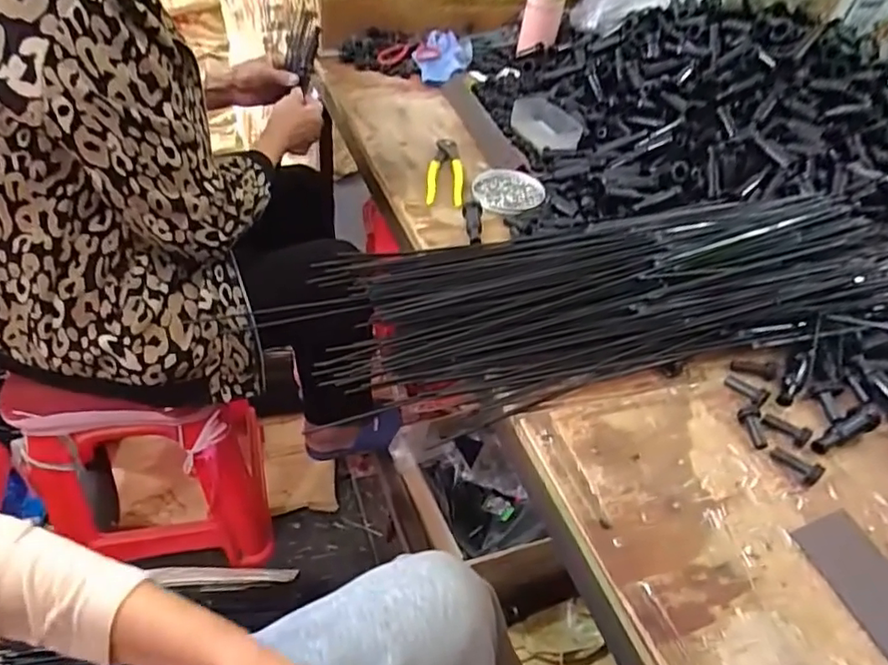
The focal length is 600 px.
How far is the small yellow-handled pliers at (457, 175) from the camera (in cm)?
79.5
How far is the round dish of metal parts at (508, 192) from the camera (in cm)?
76.7
